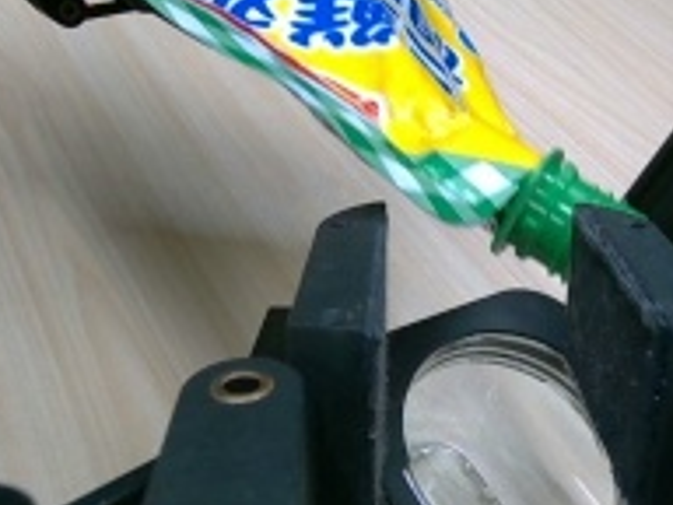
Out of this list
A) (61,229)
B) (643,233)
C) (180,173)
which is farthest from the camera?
(180,173)

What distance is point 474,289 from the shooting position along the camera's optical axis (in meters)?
0.31

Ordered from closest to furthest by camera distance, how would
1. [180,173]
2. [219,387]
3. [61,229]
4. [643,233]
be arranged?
[219,387]
[643,233]
[61,229]
[180,173]

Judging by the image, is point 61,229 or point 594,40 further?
point 594,40

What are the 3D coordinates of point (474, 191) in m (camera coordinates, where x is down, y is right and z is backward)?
(-0.013, 0.030, -0.164)

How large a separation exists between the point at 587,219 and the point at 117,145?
0.25 m

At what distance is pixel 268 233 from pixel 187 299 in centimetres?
4.5

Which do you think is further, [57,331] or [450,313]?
[57,331]

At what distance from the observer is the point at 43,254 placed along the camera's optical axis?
0.28 meters

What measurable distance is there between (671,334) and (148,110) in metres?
0.29

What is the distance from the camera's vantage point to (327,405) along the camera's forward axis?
0.08 meters

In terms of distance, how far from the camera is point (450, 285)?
30.6cm

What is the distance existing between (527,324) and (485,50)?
0.27 m

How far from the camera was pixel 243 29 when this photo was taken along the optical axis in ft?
0.56

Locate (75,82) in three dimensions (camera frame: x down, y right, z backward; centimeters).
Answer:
(-7.3, -11.1, -33.6)

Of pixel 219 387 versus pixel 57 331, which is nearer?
pixel 219 387

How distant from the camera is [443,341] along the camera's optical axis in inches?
7.23

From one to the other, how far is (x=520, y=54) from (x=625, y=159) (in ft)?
0.31

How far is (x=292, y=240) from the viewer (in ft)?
1.00

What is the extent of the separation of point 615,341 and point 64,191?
0.25 metres

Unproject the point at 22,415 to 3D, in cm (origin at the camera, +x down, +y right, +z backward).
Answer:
(4.8, -9.2, -23.7)

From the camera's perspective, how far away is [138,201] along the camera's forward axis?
30.0 cm

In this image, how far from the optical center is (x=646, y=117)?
0.42m
